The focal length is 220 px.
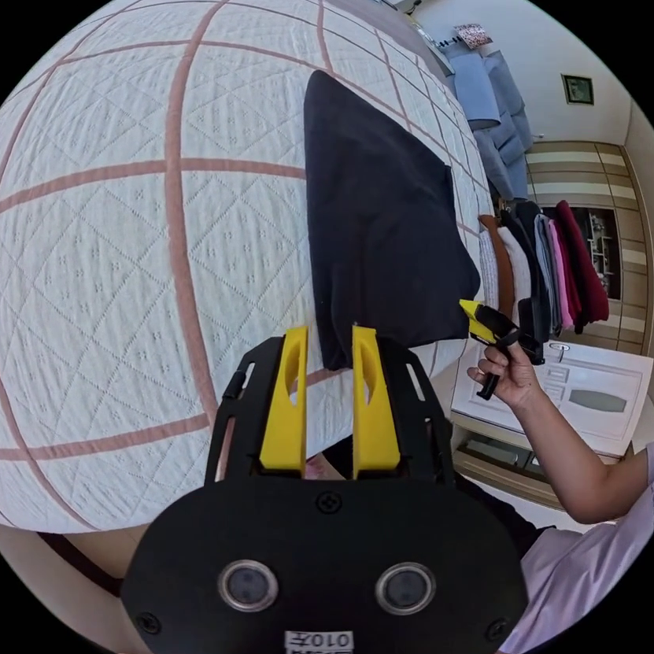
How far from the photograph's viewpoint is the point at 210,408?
0.438ft

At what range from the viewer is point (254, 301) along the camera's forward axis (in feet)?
0.49

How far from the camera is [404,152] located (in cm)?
22.7

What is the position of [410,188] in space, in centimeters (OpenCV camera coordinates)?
(10.7, -17.6, 23.8)

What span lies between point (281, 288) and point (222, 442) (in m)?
0.12

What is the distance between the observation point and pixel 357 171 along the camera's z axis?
18.2 cm

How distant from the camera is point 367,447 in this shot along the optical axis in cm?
6.5

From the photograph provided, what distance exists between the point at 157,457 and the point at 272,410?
12.2 centimetres

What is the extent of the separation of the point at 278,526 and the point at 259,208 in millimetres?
173

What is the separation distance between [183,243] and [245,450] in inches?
4.88

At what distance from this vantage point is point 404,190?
0.23 metres

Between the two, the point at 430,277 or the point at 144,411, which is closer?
the point at 144,411

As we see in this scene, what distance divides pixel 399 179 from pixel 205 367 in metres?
0.28

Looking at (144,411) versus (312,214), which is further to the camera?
(312,214)

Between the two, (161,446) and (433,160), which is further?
(433,160)

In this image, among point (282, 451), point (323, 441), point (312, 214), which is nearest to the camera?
point (282, 451)

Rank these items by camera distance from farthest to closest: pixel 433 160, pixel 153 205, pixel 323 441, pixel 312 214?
pixel 433 160
pixel 323 441
pixel 312 214
pixel 153 205

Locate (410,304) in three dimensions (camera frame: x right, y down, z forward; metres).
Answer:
(0.097, -0.026, 0.245)

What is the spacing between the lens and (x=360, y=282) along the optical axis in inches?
7.73

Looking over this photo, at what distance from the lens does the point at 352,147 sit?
175 millimetres

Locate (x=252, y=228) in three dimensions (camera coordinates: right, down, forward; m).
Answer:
(-0.052, -0.069, 0.141)

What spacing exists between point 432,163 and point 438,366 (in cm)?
33.6

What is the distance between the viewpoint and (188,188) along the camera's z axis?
11.0cm
